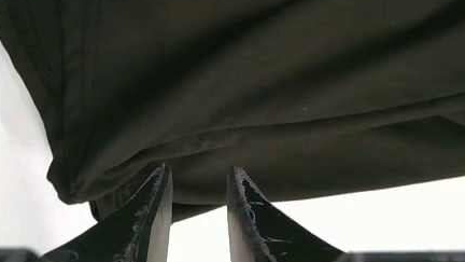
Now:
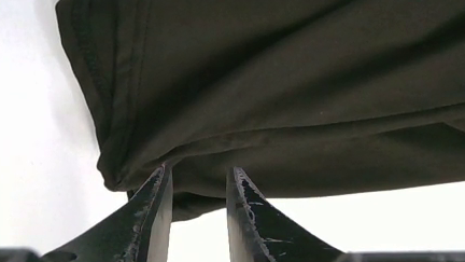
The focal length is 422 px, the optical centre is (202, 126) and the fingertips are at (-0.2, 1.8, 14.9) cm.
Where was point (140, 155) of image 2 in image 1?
[98, 162]
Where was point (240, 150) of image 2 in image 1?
[213, 151]
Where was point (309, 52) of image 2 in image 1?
[291, 39]
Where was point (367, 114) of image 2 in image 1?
[356, 108]
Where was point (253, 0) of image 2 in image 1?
out of view
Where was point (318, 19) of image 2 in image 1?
[300, 1]
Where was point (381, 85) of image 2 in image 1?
[373, 75]
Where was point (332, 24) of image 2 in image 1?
[317, 5]
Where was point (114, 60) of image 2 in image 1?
[62, 53]
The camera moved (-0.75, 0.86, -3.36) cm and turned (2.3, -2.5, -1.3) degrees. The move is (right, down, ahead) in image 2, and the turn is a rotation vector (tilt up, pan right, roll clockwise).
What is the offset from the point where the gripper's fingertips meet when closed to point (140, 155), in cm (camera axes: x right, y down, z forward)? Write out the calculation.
Same point in image 1: (98, 162)
Lens distortion: small
Without the rotation = (98, 162) rotated by (-2.3, 2.5, 1.3) degrees = (116, 177)
Parallax in x = 116 − 140 = -24 px
Pixels from centre = 116 − 202 = -86 px
Depth = (focal length × move right − pixels from centre × move ahead) / parallax = (422 × (-0.75) − (-86) × (-3.36)) / (-24) = (-316.5 − 288.96) / (-24) = -605.46 / (-24) = 25.2 cm
Right of the camera = (x − centre x) × depth / focal length = (140 − 202) × 25.2 / 422 = -3.7 cm
Down from the camera = (y − centre y) × depth / focal length = (155 − 126) × 25.2 / 422 = 1.7 cm
From the fingertips = (right, down, depth) − fingertips = (-3.7, 1.7, 25.2) − (-0.2, 1.8, 14.9) = (-3.5, -0.1, 10.3) cm
Between the fingers? no
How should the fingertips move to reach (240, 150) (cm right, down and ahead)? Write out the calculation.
Same point in image 1: (213, 151)
Lens distortion: small
Without the rotation = (213, 151) rotated by (-2.3, 2.5, 1.3) degrees = (231, 169)
Parallax in y = 169 − 150 = 19 px
Pixels from centre = 169 − 126 = 43 px
Depth = (focal length × move down − pixels from centre × move ahead) / parallax = (422 × 0.86 − 43 × (-3.36)) / 19 = (362.92 − (-144.48)) / 19 = 507.4 / 19 = 26.7 cm
Right of the camera = (x − centre x) × depth / focal length = (240 − 202) × 26.7 / 422 = 2.4 cm
Down from the camera = (y − centre y) × depth / focal length = (150 − 126) × 26.7 / 422 = 1.5 cm
From the fingertips = (right, down, depth) − fingertips = (2.4, 1.5, 26.7) − (-0.2, 1.8, 14.9) = (2.6, -0.3, 11.8) cm
Between the fingers? no
